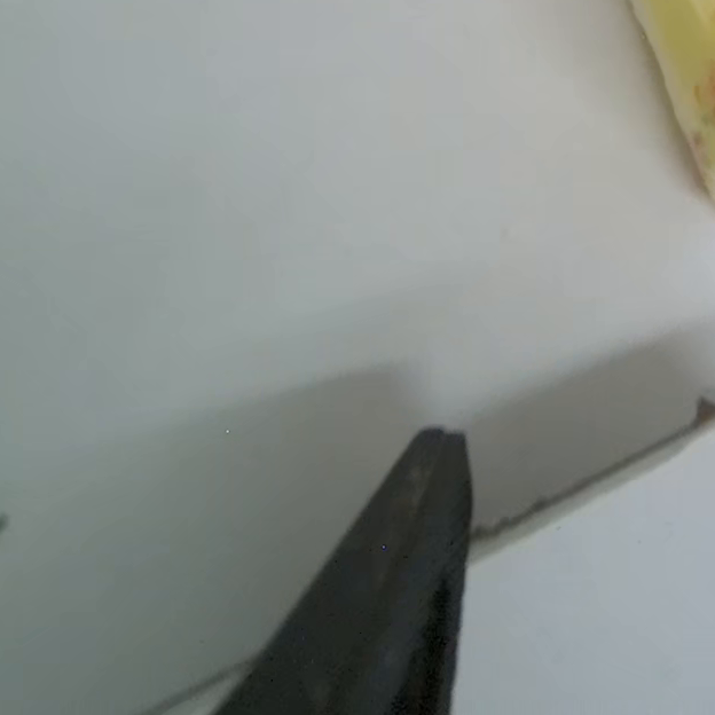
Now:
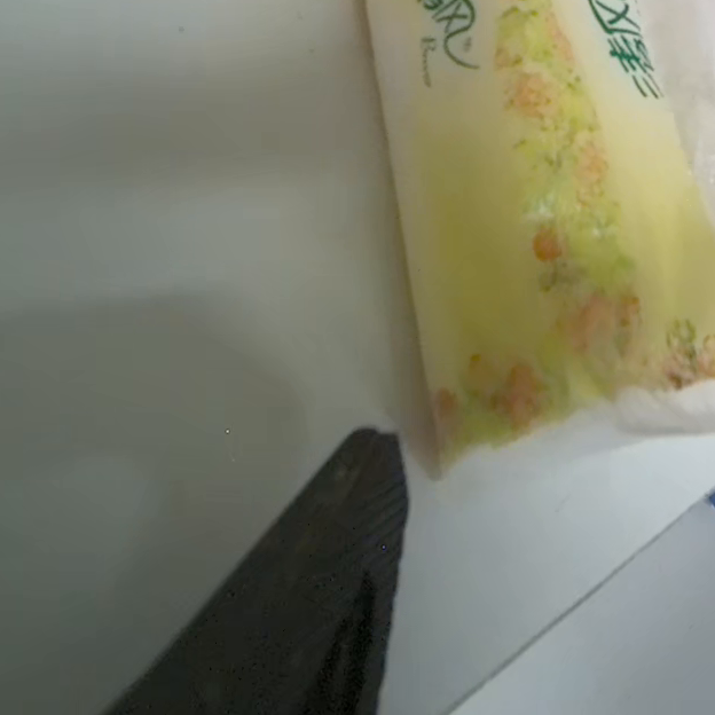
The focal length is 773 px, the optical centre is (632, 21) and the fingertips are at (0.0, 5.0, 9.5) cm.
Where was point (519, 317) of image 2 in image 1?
[696, 23]
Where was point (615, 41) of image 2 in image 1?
out of view
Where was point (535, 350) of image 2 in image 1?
[713, 44]
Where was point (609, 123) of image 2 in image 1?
out of view
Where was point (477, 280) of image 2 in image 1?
[668, 13]
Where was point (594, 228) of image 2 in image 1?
out of view
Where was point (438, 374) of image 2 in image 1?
[686, 121]
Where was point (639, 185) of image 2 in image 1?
out of view
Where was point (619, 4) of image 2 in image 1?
out of view
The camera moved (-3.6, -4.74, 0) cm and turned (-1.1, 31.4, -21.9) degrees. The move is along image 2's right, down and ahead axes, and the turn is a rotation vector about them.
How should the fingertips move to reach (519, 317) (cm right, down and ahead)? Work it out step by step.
Same point in image 1: (696, 23)
Lens distortion: small
Without the rotation = (696, 23) rotated by (1.1, -31.4, 21.9) degrees = (252, -54)
Shift in y = -54 − 317 = -371 px
Pixels from centre = -54 − 21 = -75 px
Depth = (focal length × move down − pixels from centre × move ahead) ÷ shift = (773 × (-4.74) − (-75) × 0) ÷ (-371) = (-3664.02 − 0) ÷ (-371) = -3664.02 ÷ (-371) = 9.9 cm
Right of the camera ≈ -1.4 cm
Down from the camera ≈ 3.5 cm
From the fingertips = (right, down, depth) − fingertips = (-1.4, 3.5, 9.9) − (0.0, 5.0, 9.5) = (-1.4, -1.5, 0.4) cm
Between the fingers? maybe
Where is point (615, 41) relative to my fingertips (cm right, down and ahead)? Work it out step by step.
Same point in image 1: out of view, so can't triangulate
Depth by eye ≈ 14.2 cm
Right of the camera = (x − centre x) × depth ÷ focal length = (615 − 632) × 14.2 ÷ 773 = -0.3 cm
Down from the camera = (y − centre y) × depth ÷ focal length = (41 − 21) × 14.2 ÷ 773 = 0.4 cm
From the fingertips = (right, down, depth) − fingertips = (-0.3, 0.4, 14.2) − (0.0, 5.0, 9.5) = (-0.3, -4.6, 4.7) cm
Between the fingers? no
